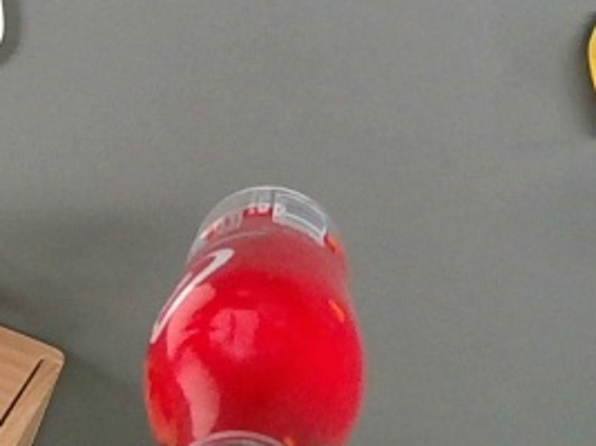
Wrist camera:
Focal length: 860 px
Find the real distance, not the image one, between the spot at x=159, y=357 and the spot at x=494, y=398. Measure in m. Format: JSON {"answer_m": 0.528}
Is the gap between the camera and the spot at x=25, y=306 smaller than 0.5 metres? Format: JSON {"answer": false}
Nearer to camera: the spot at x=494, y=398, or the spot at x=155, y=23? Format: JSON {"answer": "spot at x=155, y=23"}
